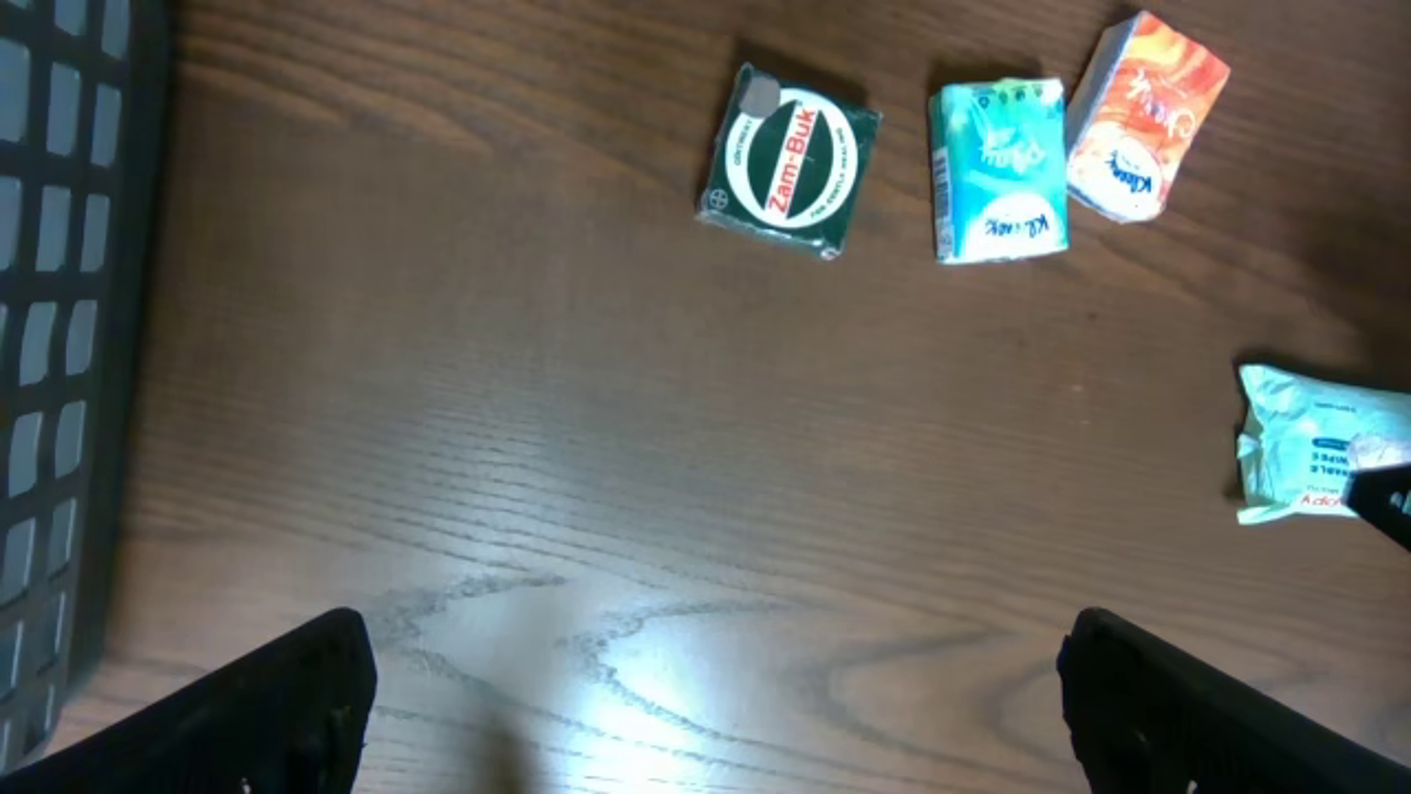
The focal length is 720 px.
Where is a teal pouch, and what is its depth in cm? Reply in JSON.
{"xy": [997, 120], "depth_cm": 29.8}
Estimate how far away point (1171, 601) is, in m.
0.373
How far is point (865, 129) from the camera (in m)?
0.296
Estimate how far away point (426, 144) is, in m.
0.300
